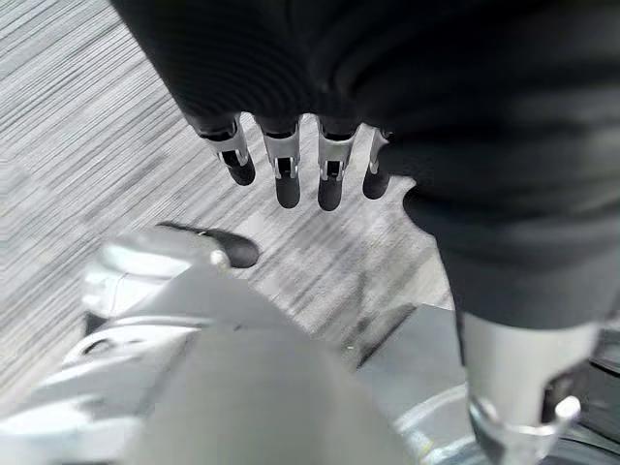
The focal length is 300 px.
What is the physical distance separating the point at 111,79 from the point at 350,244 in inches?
20.40

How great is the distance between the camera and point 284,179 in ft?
0.534

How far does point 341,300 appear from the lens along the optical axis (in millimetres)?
652

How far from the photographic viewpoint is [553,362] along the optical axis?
66 millimetres

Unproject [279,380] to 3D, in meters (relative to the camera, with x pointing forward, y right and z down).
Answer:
(0.101, -0.012, 0.043)

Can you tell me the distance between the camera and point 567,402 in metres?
0.071

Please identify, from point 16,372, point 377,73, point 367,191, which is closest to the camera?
point 377,73

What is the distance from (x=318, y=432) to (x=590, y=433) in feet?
1.317

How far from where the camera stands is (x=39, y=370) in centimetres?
51.3

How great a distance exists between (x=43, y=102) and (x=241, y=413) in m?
0.644

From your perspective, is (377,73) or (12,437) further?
(12,437)

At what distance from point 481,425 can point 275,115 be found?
10.4cm

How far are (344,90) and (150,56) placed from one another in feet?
0.159

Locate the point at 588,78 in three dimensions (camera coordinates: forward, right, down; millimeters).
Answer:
(42, 39, -25)

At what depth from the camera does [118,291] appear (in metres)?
0.244

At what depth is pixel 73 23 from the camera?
1.585 ft

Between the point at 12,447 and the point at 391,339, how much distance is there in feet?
1.918

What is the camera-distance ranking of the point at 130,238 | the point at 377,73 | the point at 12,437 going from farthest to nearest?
the point at 130,238 > the point at 12,437 > the point at 377,73

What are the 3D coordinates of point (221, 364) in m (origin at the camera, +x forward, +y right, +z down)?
(0.105, -0.033, 0.040)

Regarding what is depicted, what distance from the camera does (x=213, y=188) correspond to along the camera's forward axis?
22.09 inches

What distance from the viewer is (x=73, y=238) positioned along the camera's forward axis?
50.9 cm

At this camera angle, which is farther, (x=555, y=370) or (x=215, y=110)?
(x=215, y=110)
